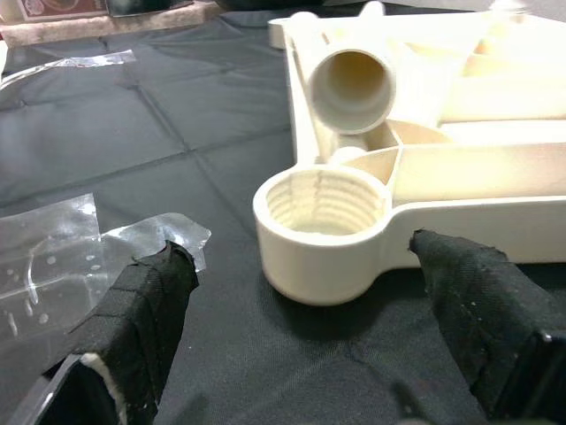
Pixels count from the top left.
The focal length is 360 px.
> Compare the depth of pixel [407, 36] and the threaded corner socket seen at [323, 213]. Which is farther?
Pixel [407, 36].
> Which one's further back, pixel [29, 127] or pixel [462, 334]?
Pixel [29, 127].
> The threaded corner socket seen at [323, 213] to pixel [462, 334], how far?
111 millimeters.
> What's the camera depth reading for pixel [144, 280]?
78 millimeters.
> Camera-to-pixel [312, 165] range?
175 millimeters.
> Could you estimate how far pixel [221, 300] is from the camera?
169 millimeters.
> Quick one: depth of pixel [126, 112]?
364 millimeters.
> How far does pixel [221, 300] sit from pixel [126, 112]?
276 millimeters.
